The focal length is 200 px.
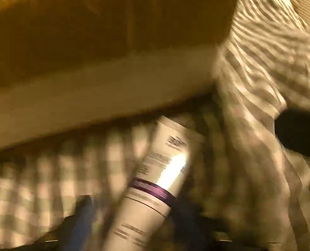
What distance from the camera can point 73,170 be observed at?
0.12 meters

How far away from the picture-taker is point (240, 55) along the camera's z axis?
0.18 metres

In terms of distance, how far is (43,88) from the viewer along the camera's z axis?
0.278ft

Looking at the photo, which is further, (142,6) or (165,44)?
(165,44)

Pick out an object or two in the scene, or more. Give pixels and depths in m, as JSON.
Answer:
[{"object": "white tube", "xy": [144, 203], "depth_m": 0.098}]

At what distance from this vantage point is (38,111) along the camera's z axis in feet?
0.31

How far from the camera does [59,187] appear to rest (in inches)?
4.40

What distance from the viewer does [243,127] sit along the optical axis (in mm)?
102

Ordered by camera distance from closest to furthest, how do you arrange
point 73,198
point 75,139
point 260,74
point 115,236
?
1. point 115,236
2. point 73,198
3. point 75,139
4. point 260,74

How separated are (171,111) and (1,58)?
0.12 meters

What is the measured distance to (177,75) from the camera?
0.12m

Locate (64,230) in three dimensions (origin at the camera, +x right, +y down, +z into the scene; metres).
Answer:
(-0.040, 0.046, 0.071)

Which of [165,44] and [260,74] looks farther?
[260,74]

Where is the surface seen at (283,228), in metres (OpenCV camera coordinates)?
(0.061, 0.044, 0.065)

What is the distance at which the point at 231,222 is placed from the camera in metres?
0.08

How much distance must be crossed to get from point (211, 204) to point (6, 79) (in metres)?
0.12

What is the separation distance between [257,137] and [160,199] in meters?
0.06

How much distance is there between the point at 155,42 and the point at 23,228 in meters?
0.13
